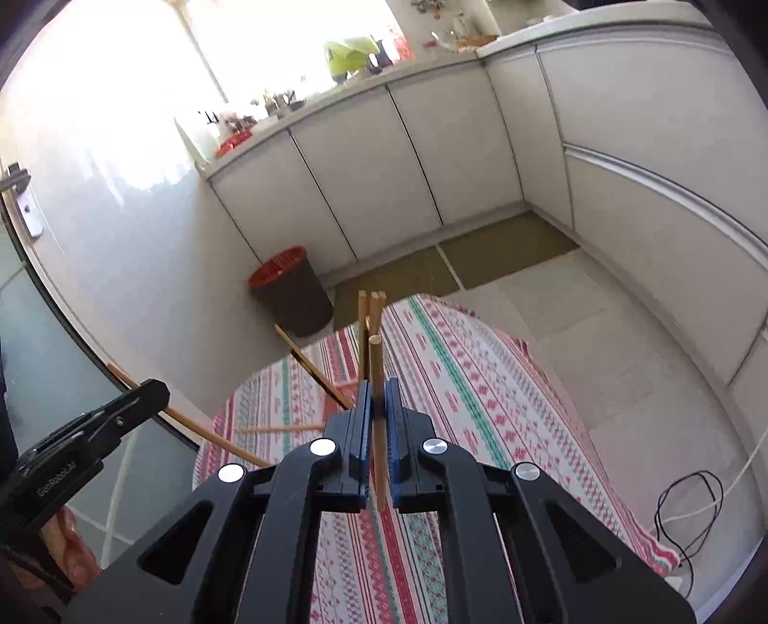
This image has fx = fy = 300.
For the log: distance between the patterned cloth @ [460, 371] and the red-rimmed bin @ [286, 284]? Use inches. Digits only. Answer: 29.8
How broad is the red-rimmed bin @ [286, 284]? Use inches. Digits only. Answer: 9.1
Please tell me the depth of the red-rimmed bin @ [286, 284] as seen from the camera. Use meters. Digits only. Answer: 1.017
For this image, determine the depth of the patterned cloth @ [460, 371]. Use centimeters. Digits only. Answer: 44.5
